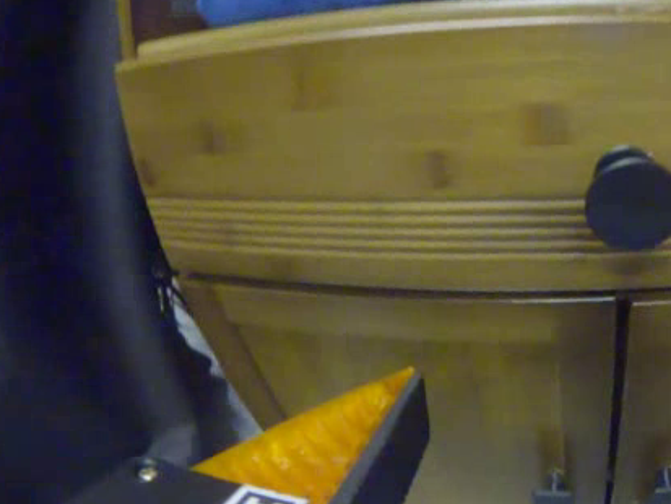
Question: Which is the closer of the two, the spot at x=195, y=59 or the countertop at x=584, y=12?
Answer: the countertop at x=584, y=12

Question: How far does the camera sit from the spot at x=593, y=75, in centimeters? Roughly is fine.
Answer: It's about 17 cm away.

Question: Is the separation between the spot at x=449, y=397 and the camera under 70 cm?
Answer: yes

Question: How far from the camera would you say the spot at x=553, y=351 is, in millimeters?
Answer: Roughly 247 mm from the viewpoint.

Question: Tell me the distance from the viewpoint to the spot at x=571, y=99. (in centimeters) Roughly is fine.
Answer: Close to 18 cm.

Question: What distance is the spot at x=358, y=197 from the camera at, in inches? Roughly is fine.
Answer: About 10 in from the camera.

